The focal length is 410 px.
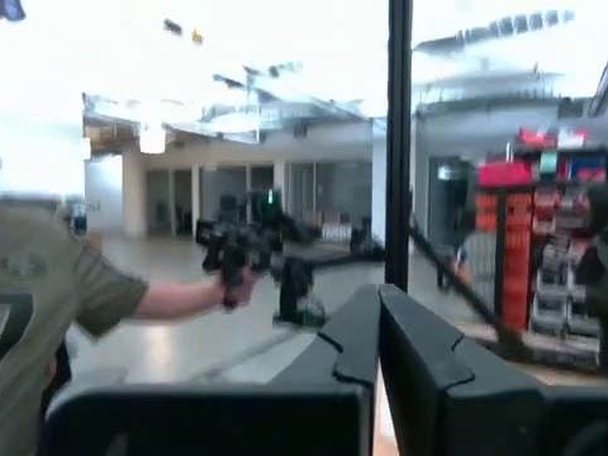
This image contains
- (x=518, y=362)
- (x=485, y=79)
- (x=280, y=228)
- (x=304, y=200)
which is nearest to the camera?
(x=518, y=362)

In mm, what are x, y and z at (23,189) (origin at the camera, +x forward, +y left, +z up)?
(4183, 2743, 380)

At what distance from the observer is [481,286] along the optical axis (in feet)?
8.30

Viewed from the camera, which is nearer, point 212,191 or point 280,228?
point 280,228

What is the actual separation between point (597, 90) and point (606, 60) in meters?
0.45

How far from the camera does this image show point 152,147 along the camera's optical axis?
5.13 m

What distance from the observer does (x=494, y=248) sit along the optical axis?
247.4 cm

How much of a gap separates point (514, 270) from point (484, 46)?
2.25 meters

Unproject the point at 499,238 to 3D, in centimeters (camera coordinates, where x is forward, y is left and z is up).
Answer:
(244.7, -121.9, -6.6)

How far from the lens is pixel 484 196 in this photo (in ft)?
8.37

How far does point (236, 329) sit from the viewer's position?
137.74 inches

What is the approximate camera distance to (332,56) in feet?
13.06

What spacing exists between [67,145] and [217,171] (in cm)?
157.3

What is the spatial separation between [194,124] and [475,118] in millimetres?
3323

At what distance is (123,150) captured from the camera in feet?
16.83

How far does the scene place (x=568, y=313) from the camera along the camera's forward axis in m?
1.90
